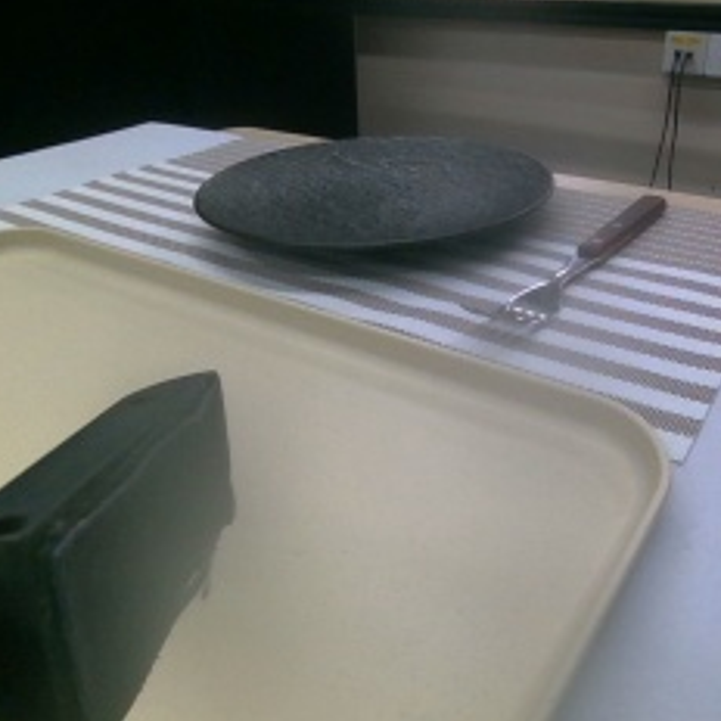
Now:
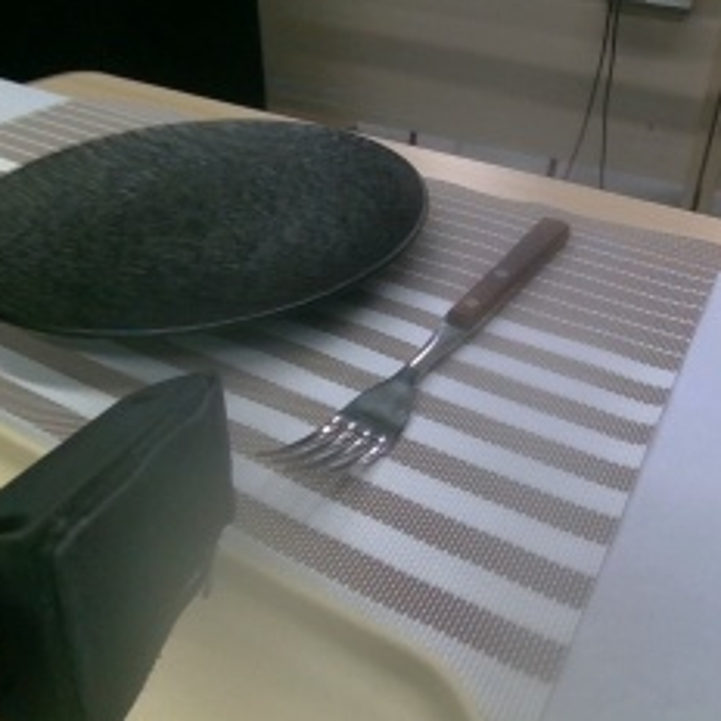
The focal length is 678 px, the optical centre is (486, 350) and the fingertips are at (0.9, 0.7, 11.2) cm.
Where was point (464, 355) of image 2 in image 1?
[594, 275]
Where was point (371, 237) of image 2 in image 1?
[511, 202]
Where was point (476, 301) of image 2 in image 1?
[600, 240]
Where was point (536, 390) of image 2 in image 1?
[654, 294]
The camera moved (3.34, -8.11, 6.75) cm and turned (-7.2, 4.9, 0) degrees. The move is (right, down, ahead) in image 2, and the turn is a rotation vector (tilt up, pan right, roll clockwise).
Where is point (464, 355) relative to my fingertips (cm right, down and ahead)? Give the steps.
In image 1: (594, 275)
Lens distortion: small
Corrected for the turn = (594, 275) rotated by (7.2, -4.9, 0) degrees = (537, 188)
Shift in y = 188 - 355 = -167 px
Pixels from centre = 188 - 350 = -162 px
Depth = (focal length * move down - pixels from centre * move ahead) / shift = (678 * (-8.11) - (-162) * 6.75) / (-167) = (-5498.58 - (-1093.5)) / (-167) = -4405.08 / (-167) = 26.4 cm
Right of the camera = (x - centre x) * depth / focal length = (464 - 486) * 26.4 / 678 = -0.9 cm
Down from the camera = (y - centre y) * depth / focal length = (355 - 350) * 26.4 / 678 = 0.2 cm
Offset = (right, down, depth) - fingertips = (-0.9, 0.2, 26.4) - (0.9, 0.7, 11.2) = (-1.8, -0.5, 15.2) cm
Between the fingers? no
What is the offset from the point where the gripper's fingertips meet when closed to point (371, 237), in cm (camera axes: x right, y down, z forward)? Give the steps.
In image 1: (511, 202)
Lens distortion: small
Corrected for the turn = (511, 202) rotated by (7.2, -4.9, 0) degrees = (453, 110)
Shift in y = 110 - 237 = -127 px
Pixels from centre = 110 - 350 = -240 px
Depth = (focal length * move down - pixels from centre * move ahead) / shift = (678 * (-8.11) - (-240) * 6.75) / (-127) = (-5498.58 - (-1620)) / (-127) = -3878.58 / (-127) = 30.5 cm
Right of the camera = (x - centre x) * depth / focal length = (371 - 486) * 30.5 / 678 = -5.2 cm
Down from the camera = (y - centre y) * depth / focal length = (237 - 350) * 30.5 / 678 = -5.1 cm
Offset = (right, down, depth) - fingertips = (-5.2, -5.1, 30.5) - (0.9, 0.7, 11.2) = (-6.1, -5.8, 19.3) cm
Between the fingers? no
